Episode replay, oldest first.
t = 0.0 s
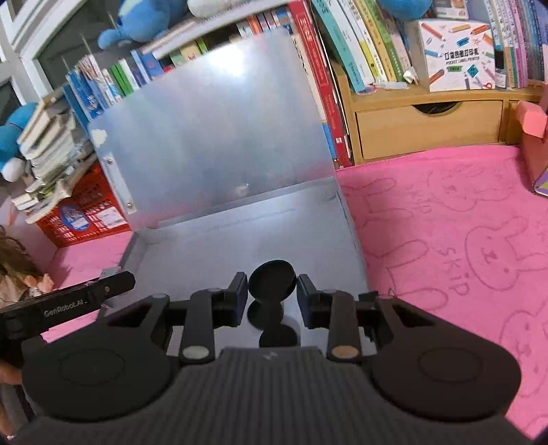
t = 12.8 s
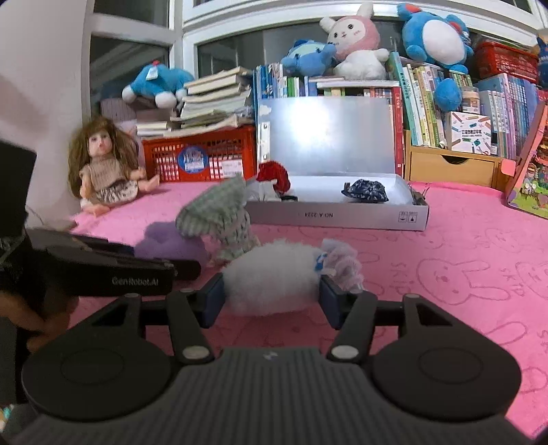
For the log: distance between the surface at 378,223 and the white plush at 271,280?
About 9.4 in
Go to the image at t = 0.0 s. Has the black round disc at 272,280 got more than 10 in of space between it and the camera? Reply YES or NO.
NO
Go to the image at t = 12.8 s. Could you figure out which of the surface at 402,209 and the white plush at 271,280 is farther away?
The surface at 402,209
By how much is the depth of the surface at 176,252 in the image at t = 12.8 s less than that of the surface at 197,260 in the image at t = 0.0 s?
3.1 in
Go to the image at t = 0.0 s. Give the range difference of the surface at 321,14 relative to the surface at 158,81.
About -1.6 in
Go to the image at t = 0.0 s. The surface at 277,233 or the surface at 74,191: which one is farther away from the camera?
The surface at 74,191
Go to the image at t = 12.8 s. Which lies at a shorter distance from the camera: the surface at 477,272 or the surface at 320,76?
The surface at 477,272
